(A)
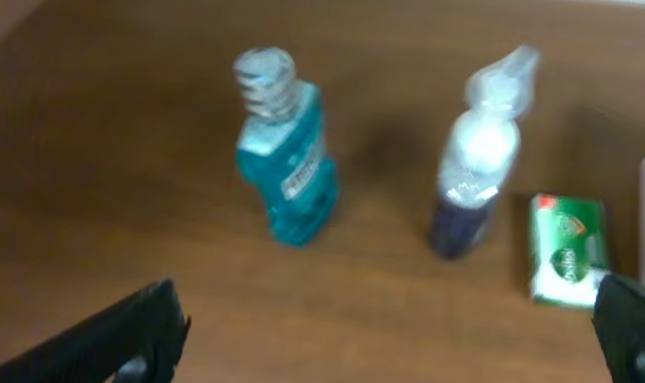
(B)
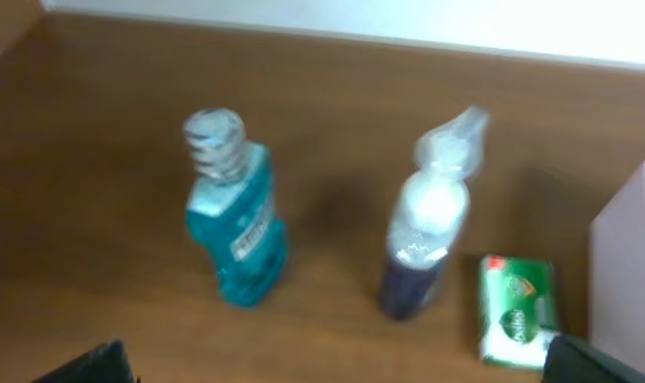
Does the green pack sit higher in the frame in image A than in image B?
Yes
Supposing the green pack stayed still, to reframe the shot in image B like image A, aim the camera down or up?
Down
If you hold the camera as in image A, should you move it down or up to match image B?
Up
